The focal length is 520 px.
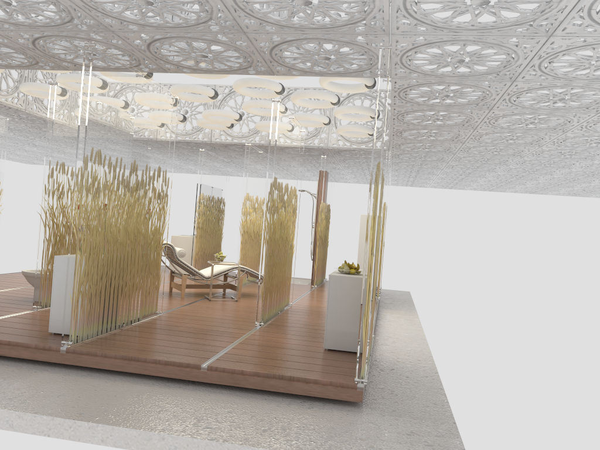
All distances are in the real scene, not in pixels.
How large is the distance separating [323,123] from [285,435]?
22.0ft

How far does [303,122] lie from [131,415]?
6.80 m

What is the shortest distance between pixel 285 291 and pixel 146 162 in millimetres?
2627

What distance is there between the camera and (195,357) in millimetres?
4392

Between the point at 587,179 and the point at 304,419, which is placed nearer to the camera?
the point at 304,419

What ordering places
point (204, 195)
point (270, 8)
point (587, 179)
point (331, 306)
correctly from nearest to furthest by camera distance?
point (270, 8)
point (331, 306)
point (204, 195)
point (587, 179)

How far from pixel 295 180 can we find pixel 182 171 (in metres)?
11.8

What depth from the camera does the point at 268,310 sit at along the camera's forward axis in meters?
6.14

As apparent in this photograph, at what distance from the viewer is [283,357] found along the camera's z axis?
462cm

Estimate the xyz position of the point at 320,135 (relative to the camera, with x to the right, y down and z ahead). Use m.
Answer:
(0.41, -1.82, 10.49)

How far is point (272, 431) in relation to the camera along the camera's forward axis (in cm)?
335

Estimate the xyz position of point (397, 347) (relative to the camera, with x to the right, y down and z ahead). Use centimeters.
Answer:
(115, 144, 611)

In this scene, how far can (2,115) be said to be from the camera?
943cm

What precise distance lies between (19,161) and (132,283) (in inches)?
632

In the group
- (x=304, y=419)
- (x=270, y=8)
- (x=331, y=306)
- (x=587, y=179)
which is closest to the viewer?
(x=304, y=419)

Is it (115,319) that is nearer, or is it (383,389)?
(383,389)

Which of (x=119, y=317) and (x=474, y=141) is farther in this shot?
(x=474, y=141)

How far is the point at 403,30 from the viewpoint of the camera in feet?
13.7

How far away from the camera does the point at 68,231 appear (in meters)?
6.32

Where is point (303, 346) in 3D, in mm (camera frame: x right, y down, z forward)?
(32, 1189, 5082)

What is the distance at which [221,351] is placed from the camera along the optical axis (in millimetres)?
4640

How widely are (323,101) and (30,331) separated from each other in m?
5.05

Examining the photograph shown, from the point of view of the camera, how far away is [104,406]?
3.56 metres
